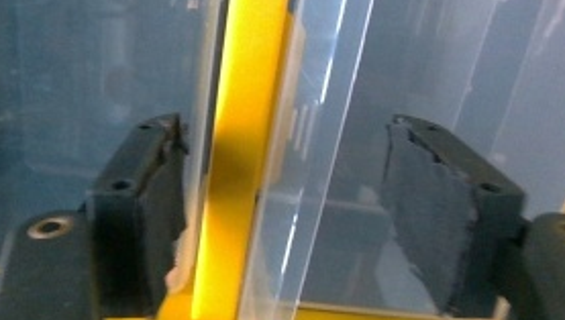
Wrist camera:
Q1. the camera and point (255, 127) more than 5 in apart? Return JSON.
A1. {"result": false}

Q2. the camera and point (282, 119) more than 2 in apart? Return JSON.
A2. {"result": true}

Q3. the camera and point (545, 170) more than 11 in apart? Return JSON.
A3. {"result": false}

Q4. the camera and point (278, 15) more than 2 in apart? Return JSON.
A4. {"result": true}

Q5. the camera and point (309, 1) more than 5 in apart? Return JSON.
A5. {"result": false}

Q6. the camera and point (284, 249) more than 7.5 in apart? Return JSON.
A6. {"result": false}

